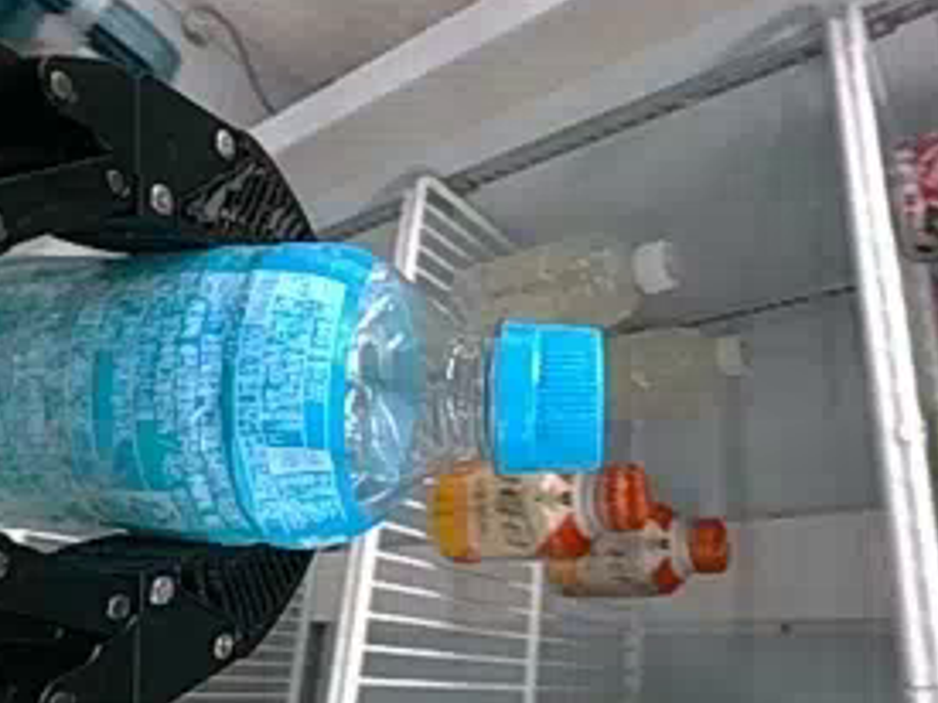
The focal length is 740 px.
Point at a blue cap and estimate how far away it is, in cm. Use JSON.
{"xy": [547, 400], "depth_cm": 15.2}
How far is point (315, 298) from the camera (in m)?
0.14
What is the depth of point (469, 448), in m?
0.16
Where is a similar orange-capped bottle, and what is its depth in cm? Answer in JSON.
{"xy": [503, 517], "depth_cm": 41.7}
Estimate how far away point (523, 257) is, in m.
0.48
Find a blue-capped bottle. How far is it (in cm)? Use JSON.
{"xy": [220, 397], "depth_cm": 13.1}
